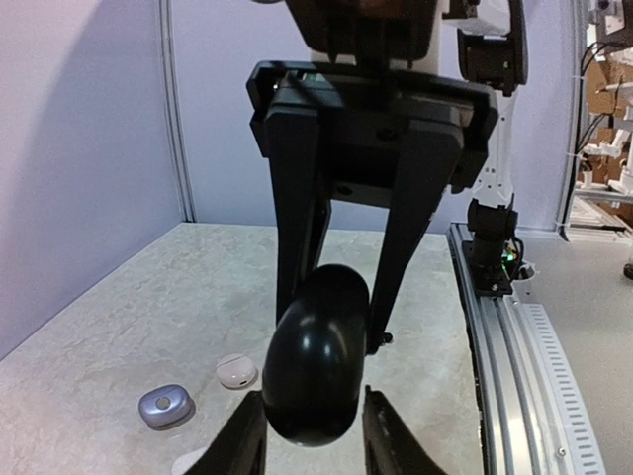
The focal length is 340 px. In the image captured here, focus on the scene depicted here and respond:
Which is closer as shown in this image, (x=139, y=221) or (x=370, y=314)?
(x=370, y=314)

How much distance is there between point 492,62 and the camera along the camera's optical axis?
0.35 m

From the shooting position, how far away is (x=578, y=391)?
292mm

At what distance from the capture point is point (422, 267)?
607 mm

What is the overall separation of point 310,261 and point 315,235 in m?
0.01

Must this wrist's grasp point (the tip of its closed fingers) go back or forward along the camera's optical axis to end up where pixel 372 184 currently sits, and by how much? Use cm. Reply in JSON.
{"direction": "forward", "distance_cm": 4.3}

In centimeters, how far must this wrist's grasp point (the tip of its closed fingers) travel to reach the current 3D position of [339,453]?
25.5

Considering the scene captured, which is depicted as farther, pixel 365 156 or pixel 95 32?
pixel 95 32

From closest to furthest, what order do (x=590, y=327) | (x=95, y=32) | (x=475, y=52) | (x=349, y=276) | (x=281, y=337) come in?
(x=281, y=337) < (x=349, y=276) < (x=475, y=52) < (x=590, y=327) < (x=95, y=32)

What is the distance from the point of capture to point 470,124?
11.8cm

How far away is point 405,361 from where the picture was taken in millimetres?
397

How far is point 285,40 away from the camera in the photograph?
2.326ft

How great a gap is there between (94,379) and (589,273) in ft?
2.89

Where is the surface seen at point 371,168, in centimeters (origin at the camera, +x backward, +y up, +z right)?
(-13.0, 2.5, 2.3)

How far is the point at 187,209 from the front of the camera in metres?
0.96

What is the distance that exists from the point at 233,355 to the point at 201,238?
1.492ft

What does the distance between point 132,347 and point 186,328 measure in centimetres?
9.2

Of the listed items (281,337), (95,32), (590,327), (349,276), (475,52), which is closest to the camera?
(281,337)

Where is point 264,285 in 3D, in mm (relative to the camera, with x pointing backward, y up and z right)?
(-587, -93, -87)

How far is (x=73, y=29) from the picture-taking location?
0.48 meters

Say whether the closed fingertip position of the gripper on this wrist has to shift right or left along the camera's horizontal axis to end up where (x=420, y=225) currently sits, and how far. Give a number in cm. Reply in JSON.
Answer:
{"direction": "right", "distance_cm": 3.4}

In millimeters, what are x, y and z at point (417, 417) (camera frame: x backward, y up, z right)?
(-315, -199, 112)

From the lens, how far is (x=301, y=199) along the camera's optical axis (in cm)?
11.0

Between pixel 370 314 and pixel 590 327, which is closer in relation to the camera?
pixel 370 314

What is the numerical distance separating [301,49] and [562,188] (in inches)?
27.97

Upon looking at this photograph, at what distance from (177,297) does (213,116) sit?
509mm

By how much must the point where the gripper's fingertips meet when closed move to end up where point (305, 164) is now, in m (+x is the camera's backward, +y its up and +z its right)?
(-0.017, 0.075, -0.003)
